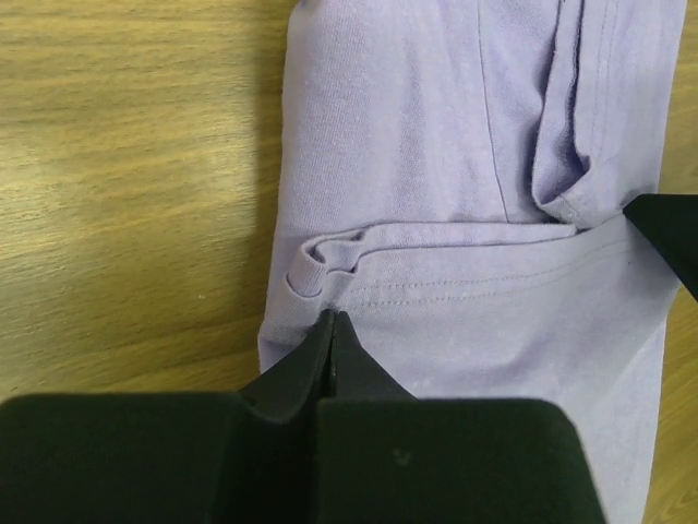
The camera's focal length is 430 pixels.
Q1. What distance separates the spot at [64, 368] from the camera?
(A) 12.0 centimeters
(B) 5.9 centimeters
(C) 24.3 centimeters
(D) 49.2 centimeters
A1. (A) 12.0 centimeters

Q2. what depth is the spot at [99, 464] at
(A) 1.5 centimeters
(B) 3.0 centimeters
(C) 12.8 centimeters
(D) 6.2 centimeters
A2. (B) 3.0 centimeters

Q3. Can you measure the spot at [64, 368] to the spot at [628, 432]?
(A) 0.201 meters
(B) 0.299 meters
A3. (B) 0.299 meters

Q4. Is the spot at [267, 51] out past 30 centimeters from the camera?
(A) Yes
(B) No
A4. (B) No

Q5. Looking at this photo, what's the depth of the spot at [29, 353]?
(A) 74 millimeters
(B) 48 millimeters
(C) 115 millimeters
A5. (C) 115 millimeters

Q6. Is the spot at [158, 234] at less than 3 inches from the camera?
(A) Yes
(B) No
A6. (B) No

